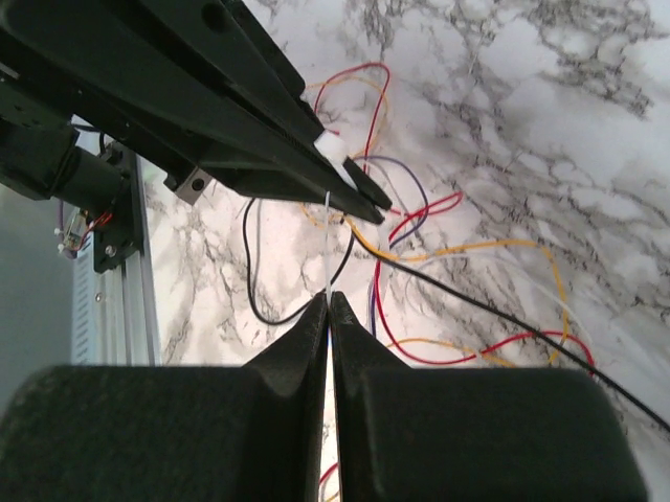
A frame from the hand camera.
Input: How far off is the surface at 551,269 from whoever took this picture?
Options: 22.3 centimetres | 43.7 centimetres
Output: 22.3 centimetres
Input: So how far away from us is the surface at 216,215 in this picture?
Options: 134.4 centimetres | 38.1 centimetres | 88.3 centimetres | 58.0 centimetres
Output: 38.1 centimetres
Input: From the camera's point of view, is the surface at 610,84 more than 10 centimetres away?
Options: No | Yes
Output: Yes
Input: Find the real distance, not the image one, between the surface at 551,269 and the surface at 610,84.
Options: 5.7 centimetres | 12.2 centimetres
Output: 12.2 centimetres
